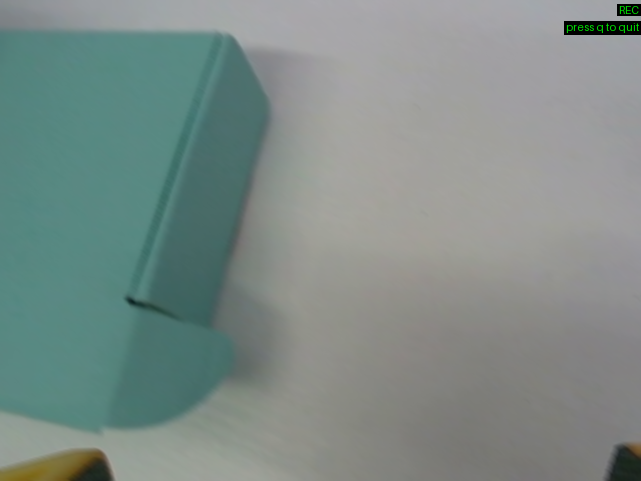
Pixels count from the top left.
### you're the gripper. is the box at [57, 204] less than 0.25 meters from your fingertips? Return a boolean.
true

